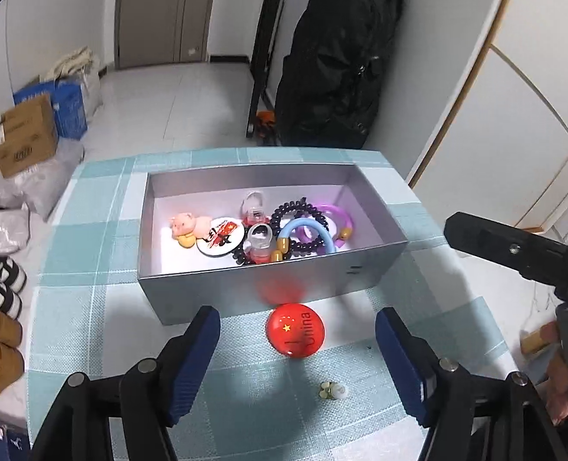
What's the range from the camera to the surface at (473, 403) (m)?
0.046
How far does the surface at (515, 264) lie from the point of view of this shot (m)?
0.082
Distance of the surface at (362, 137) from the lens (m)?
0.520
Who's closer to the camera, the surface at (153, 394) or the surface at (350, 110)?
surface at (153, 394)
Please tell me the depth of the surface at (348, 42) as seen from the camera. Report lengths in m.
0.361
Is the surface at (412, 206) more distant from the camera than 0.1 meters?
yep
